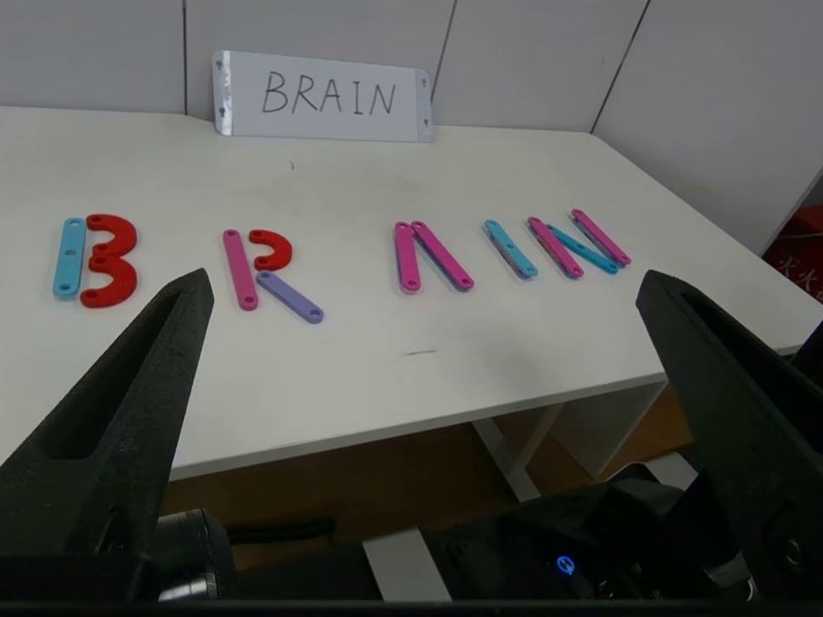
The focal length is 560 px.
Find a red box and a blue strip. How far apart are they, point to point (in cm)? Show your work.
Red box: at (820, 262), depth ≈ 134.2 cm
Blue strip: at (603, 262), depth ≈ 71.5 cm
Difference in the image plane ≈ 78.9 cm
Depth difference = 134.2 - 71.5 = 62.7 cm
Total distance = sqrt(difference in the image plane^2 + depth difference^2) = sqrt(78.9^2 + 62.7^2) = 100.8 cm
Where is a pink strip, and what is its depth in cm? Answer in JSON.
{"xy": [546, 238], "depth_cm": 72.4}
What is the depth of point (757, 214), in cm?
91.2
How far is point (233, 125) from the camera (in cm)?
77.2
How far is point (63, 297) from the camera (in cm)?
47.9
